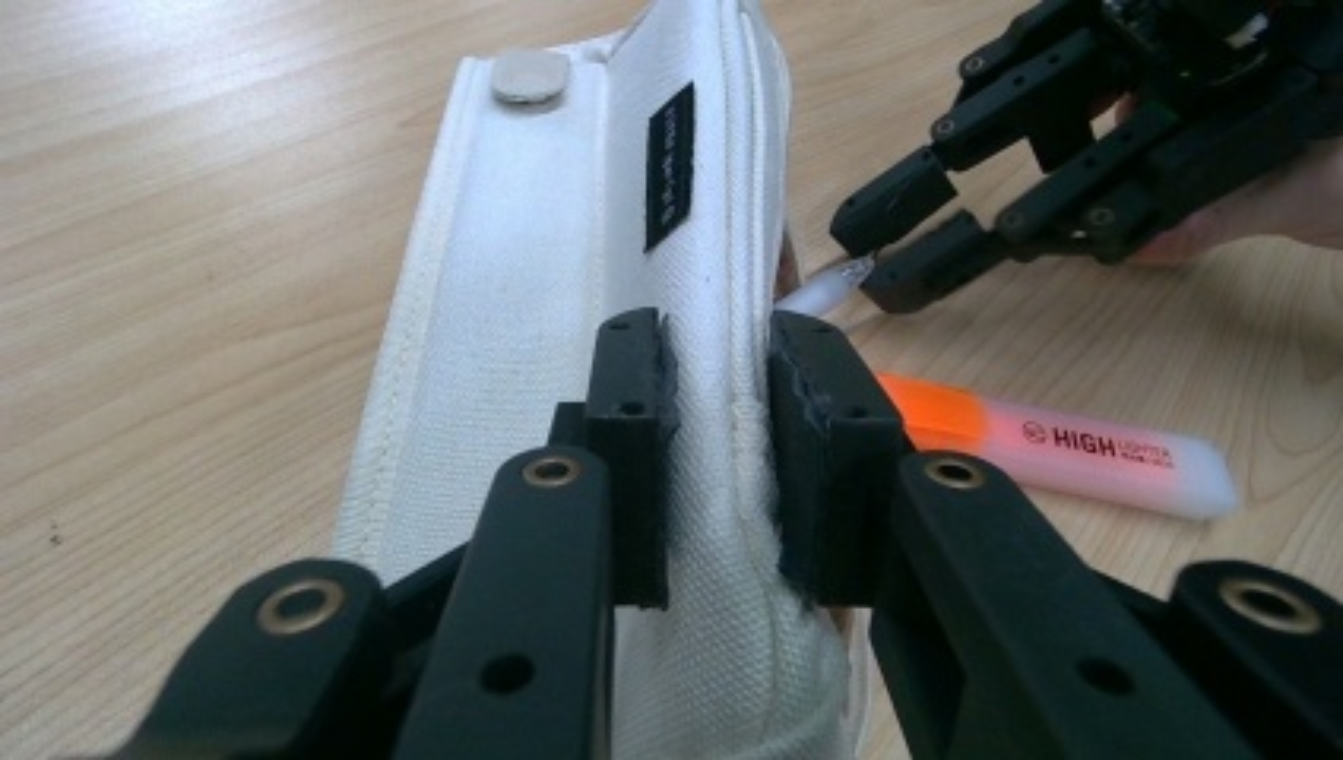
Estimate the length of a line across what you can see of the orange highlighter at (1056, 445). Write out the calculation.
Actual size ≈ 2.5 cm
Edges: (1047, 489), (1063, 411)
Size in pixels = √((1063 − 1047)² + (489 − 411)²) = 80 px
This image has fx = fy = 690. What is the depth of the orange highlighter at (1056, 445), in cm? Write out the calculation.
Depth = focal length × actual size / size in pixels = 690 × 2.5 / 80 = 21.6 cm
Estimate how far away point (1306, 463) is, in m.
0.227
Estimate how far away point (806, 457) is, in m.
0.088
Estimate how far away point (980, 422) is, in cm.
19.8
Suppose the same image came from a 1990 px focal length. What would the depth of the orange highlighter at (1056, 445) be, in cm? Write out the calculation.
Depth = focal length × actual size / size in pixels = 1990 × 2.5 / 80 = 62.2 cm
